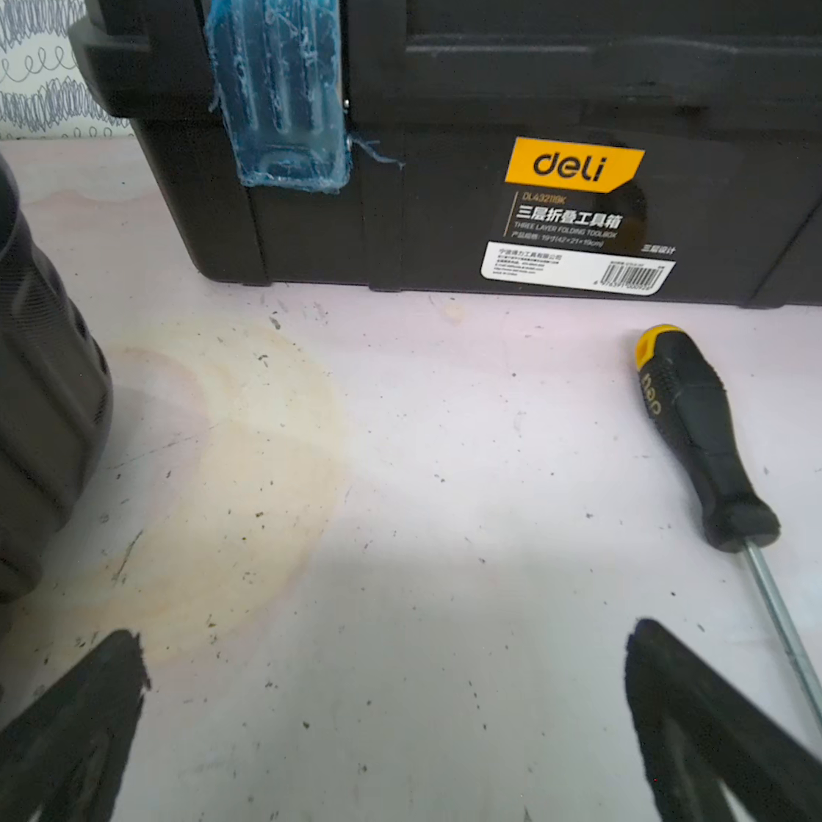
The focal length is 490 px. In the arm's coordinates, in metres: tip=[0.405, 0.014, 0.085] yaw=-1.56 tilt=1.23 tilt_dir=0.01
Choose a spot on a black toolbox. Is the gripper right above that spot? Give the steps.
Black toolbox: at (781, 67)
Where the gripper would land: (379, 733)
Error right in the picture ≈ 0.125 m
Error up in the picture ≈ 0.141 m
Picture right, in the arm's axes = (cos(yaw), sin(yaw)) = (cos(-1.56), sin(-1.56)) = (0.011, -1.000)
Picture up, in the arm's axes = (-sin(yaw), cos(yaw)) = (1.000, 0.011)
Move = error right · picture right + error up · picture up = 0.125 · (0.011, -1.000) + 0.141 · (1.000, 0.011) = (0.142, -0.123) m
Target = tip + move = (0.405, 0.014) + (0.142, -0.123) = (0.547, -0.109) m
Distance to move = √(0.142² + (-0.123)²) = 0.188 m
Lined up (within 0.02 m)? 0.188 ≥ 0.02, so no
